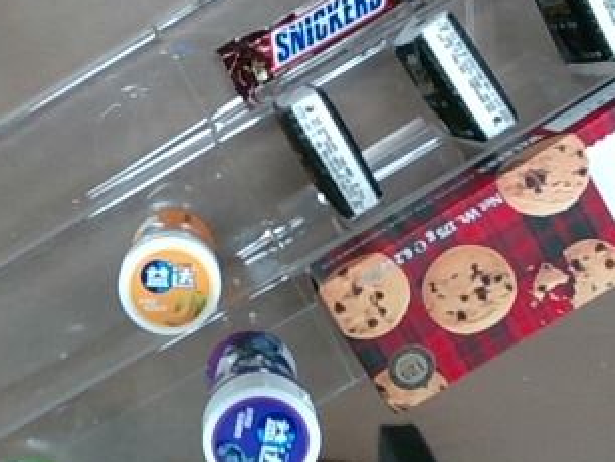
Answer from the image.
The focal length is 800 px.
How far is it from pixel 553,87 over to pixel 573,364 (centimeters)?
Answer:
approximately 20.7 centimeters
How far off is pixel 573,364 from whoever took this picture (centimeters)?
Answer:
approximately 62.6 centimeters
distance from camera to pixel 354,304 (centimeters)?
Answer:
approximately 42.4 centimeters
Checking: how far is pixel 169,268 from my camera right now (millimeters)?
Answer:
approximately 396 millimeters
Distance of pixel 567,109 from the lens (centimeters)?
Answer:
approximately 44.3 centimeters
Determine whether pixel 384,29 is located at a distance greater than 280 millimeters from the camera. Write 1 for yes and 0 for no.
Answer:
1
